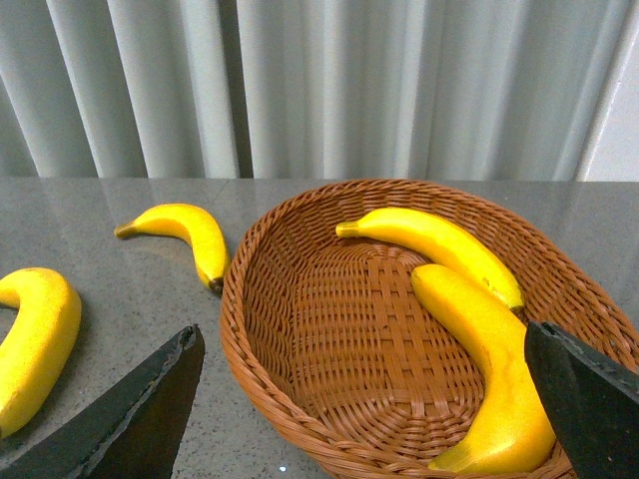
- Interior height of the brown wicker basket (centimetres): 5.9
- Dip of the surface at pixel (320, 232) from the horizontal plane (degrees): 62
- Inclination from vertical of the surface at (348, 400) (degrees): 86
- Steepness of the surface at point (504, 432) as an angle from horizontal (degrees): 14
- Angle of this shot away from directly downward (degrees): 61
